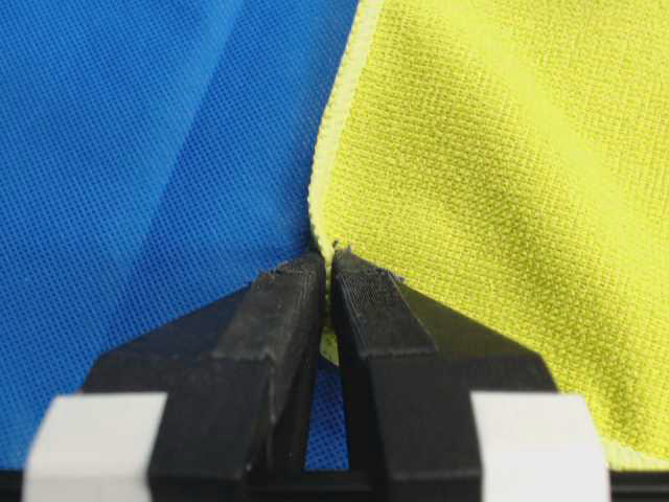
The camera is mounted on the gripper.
camera depth of the towel located at (502,188): 15.0cm
the surface at (283,134) vs the surface at (567,429) farther: The surface at (283,134)
the surface at (448,459) depth estimate: 6.3cm
Distance (the towel located at (502,188), the surface at (448,459)): 9.7cm
the surface at (258,17) depth from viewpoint: 14.3cm
d(the surface at (258,17), the surface at (283,134)): 2.7cm
